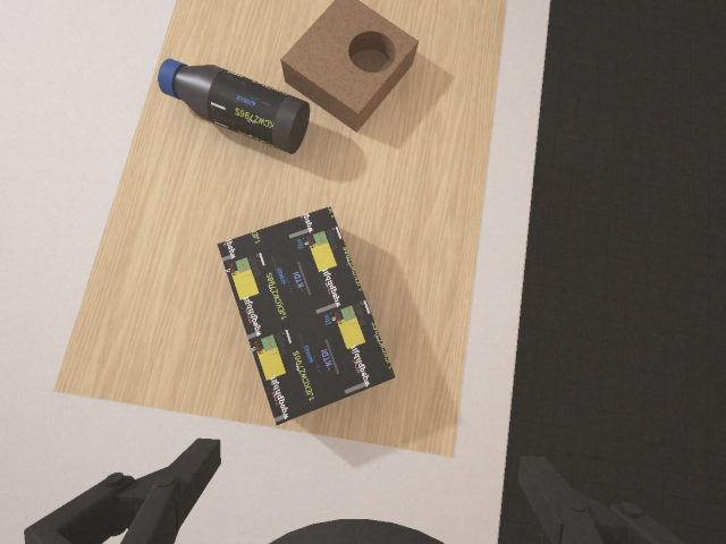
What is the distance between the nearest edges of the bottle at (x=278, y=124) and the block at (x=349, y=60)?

1.8 centimeters

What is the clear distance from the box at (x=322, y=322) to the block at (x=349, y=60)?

9.3 centimeters

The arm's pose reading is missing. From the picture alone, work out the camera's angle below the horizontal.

79 degrees

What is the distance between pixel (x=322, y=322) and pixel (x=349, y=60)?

23.5 centimeters

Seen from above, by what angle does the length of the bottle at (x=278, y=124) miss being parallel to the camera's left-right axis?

22 degrees

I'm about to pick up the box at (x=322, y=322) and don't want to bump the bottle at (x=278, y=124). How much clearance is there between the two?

6.7 centimeters

